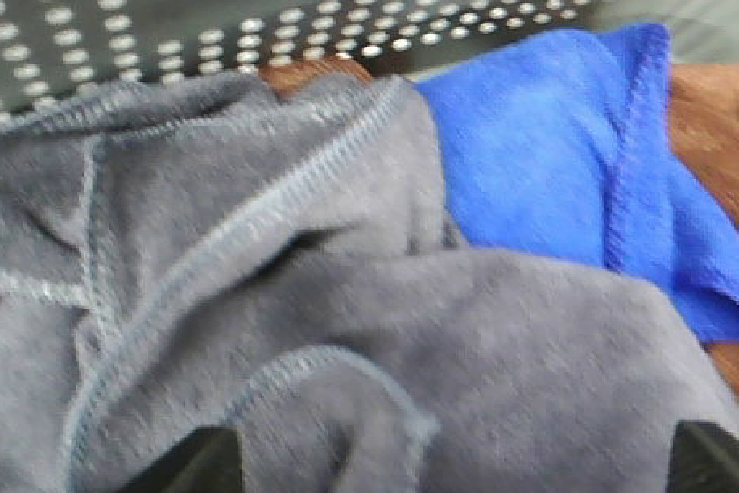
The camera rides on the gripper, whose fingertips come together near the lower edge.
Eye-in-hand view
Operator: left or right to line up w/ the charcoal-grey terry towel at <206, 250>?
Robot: left
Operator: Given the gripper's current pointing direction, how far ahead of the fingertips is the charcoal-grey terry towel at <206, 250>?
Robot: 5 cm
